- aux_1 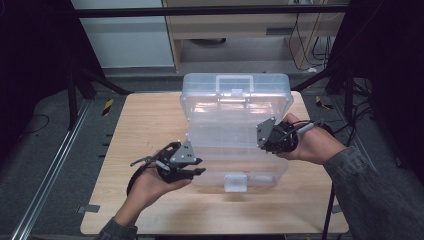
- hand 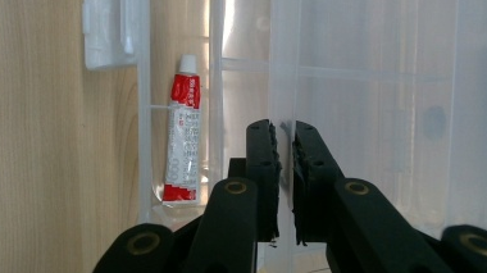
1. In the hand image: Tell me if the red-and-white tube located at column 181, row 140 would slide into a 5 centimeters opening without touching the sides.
Yes
